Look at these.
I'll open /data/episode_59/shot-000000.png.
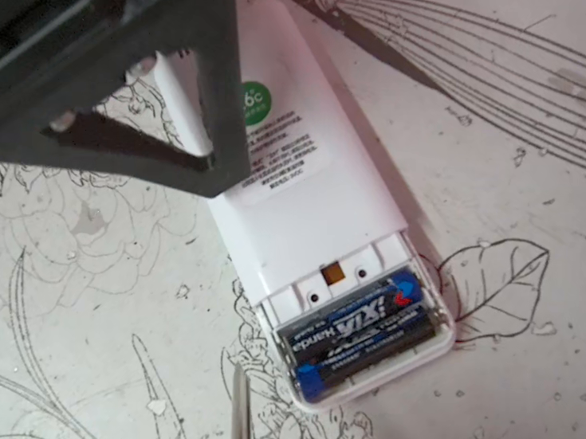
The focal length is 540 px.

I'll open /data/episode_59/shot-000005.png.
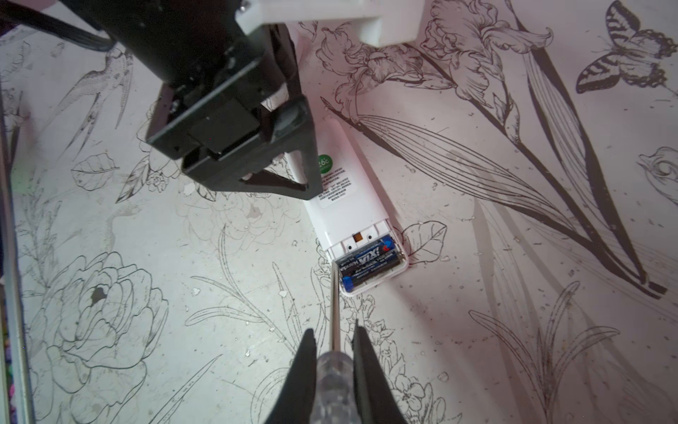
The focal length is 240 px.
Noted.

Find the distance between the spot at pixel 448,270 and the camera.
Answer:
The camera is 171mm from the spot at pixel 448,270.
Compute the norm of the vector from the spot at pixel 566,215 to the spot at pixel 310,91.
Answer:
approx 227mm
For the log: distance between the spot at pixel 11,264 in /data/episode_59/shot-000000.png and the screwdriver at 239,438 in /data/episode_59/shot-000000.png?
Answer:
Around 106mm, point to point.
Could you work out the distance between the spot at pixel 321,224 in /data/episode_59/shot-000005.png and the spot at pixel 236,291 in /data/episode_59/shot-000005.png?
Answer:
Somewhere around 87mm.
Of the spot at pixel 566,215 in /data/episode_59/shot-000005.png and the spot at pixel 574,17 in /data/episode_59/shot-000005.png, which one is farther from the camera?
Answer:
The spot at pixel 574,17 in /data/episode_59/shot-000005.png is more distant.
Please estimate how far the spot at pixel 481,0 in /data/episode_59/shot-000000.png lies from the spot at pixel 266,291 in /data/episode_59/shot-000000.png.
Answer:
roughly 127mm
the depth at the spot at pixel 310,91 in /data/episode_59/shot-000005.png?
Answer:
Somewhere near 233mm.
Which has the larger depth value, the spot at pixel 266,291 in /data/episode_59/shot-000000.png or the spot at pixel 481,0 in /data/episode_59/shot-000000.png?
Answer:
My answer is the spot at pixel 481,0 in /data/episode_59/shot-000000.png.
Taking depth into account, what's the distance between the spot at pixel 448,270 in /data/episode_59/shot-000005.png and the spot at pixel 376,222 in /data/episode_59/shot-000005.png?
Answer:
approx 61mm
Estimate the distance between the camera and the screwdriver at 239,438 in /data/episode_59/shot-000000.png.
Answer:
It's 166mm away.
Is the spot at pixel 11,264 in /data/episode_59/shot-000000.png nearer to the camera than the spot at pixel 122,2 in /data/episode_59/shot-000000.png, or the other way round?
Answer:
The nearer one is the spot at pixel 122,2 in /data/episode_59/shot-000000.png.
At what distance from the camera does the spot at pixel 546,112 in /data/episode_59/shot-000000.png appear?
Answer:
Its depth is about 191mm.
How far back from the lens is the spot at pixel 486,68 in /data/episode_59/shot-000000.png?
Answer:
Approximately 197mm.
